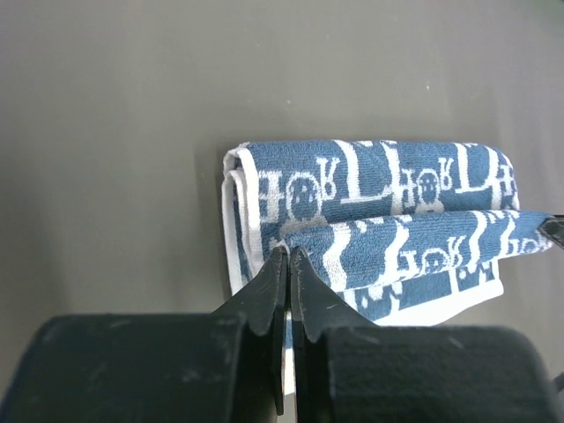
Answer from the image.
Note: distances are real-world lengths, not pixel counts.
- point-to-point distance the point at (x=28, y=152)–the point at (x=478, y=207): 0.290 m
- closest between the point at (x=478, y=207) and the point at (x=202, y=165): The point at (x=202, y=165)
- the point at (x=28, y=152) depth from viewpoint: 0.142 m
